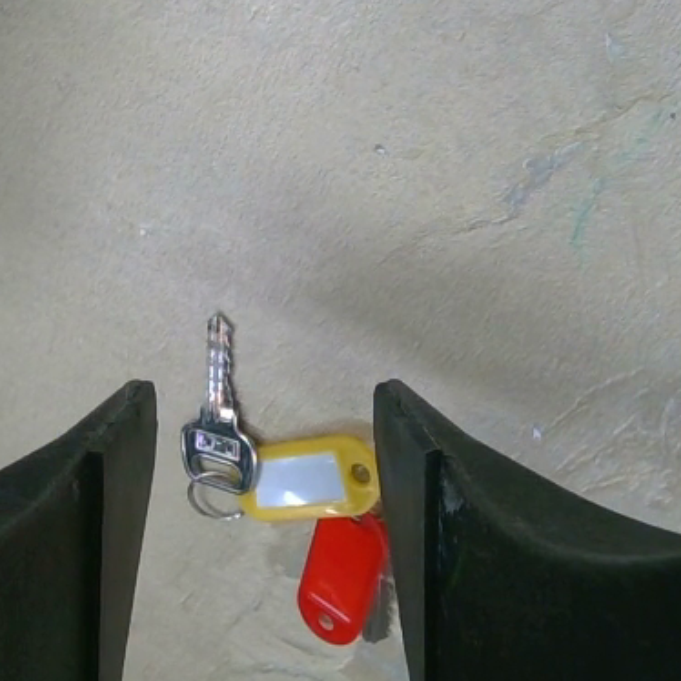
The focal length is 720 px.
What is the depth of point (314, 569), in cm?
20.5
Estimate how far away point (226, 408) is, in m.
0.205
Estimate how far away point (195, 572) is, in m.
0.231
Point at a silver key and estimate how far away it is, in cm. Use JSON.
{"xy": [217, 454], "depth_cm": 20.8}
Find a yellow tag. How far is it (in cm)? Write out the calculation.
Position in the image: (319, 477)
Opposite edges: (307, 438), (311, 517)
Span in the image = √((311 - 307)² + (517 - 438)²) = 79 px
True span ≈ 2.2 cm
Distance from the camera = focal length × true span / span in the image = 720 × 2.2 / 79 = 20.1 cm
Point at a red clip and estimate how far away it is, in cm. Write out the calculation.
Position in the image: (348, 550)
Opposite edges: (306, 566), (378, 586)
Span in the image = √((378 - 306)² + (586 - 566)²) = 75 px
True span ≈ 2.1 cm
Distance from the camera = focal length × true span / span in the image = 720 × 2.1 / 75 = 20.2 cm
